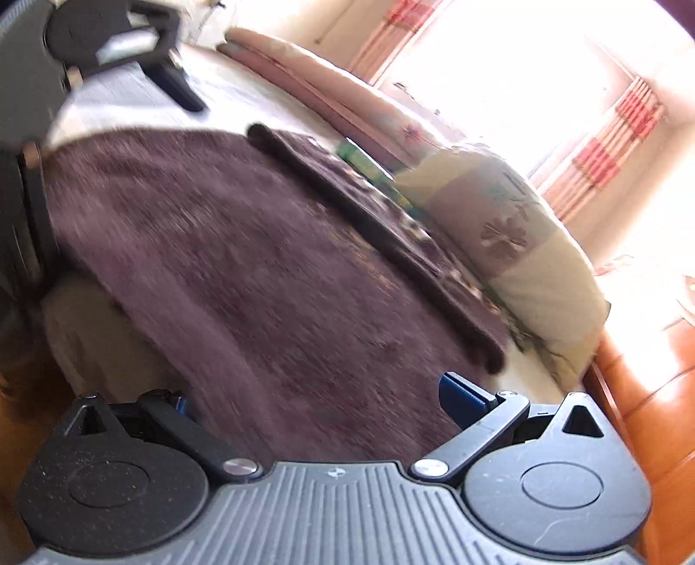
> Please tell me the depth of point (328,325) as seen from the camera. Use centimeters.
23.3
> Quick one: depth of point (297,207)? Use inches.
13.1
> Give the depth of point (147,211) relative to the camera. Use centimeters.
19.8
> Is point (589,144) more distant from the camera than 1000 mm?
Yes
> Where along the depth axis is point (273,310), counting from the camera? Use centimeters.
20.9
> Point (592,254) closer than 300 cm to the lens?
Yes
